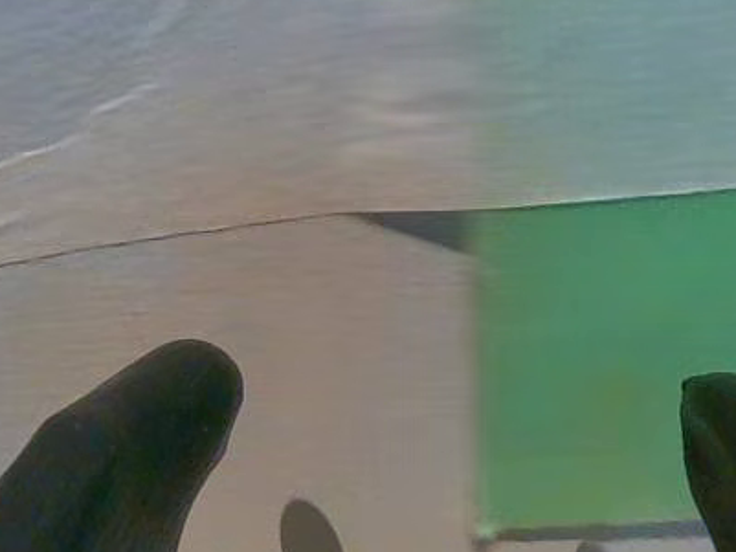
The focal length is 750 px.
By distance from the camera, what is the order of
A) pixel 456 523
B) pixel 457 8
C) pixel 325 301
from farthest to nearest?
pixel 456 523 > pixel 325 301 > pixel 457 8

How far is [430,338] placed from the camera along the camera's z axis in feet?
0.459

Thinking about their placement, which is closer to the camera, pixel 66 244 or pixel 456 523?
pixel 66 244

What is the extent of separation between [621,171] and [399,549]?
0.101m

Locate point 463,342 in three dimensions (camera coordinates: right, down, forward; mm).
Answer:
(18, 13, 140)

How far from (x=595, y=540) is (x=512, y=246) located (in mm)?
82

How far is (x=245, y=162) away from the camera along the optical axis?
4.95 inches

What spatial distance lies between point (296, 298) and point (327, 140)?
0.096ft

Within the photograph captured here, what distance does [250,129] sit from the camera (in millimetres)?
122

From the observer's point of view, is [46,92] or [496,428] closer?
[46,92]

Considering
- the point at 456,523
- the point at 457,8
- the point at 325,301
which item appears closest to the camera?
the point at 457,8

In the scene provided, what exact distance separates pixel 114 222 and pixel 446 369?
0.066 metres

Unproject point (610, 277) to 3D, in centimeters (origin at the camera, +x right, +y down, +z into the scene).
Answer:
(4.1, 0.1, 12.7)

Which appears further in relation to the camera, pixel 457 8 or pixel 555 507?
pixel 555 507

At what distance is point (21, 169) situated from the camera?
128 millimetres

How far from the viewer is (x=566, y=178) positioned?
0.123m

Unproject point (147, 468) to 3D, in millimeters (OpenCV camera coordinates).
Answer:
(-23, 20, 77)

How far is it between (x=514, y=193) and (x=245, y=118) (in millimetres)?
46

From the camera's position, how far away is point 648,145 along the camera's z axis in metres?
0.120

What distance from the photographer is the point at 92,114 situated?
0.396 ft

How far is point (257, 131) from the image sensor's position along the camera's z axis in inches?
4.82

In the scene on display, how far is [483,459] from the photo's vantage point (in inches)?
6.13

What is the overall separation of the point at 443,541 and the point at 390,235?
0.081m
